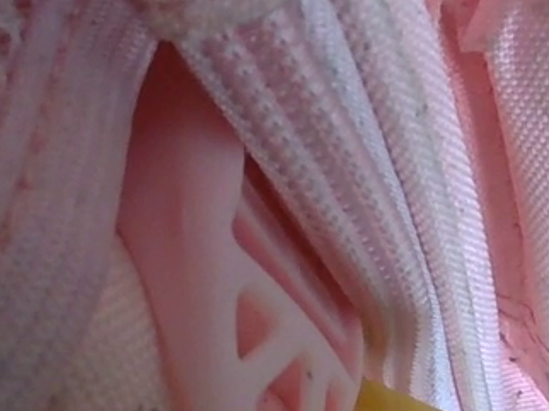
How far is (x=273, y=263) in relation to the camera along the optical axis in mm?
68

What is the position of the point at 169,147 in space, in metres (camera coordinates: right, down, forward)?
(-0.010, -0.005, 0.062)

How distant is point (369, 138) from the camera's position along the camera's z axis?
0.227 feet

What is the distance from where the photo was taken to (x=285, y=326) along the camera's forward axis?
66 millimetres

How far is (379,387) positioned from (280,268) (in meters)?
0.03

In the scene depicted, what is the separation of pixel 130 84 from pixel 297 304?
0.03m

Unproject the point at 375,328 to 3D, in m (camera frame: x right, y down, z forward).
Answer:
(0.012, 0.015, 0.084)

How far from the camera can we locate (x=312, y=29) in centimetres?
6.0

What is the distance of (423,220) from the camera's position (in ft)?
0.26

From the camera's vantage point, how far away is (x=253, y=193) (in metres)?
0.07

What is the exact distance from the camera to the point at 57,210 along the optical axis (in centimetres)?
5.6

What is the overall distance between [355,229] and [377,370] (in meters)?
0.02

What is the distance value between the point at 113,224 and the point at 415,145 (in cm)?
3.4

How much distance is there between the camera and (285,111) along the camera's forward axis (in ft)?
0.21

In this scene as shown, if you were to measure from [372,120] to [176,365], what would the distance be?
1.22 inches

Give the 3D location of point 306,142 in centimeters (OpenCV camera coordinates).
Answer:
(0.3, -0.6, 6.6)

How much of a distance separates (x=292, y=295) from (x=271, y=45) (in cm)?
2.5

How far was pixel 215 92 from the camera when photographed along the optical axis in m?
0.06
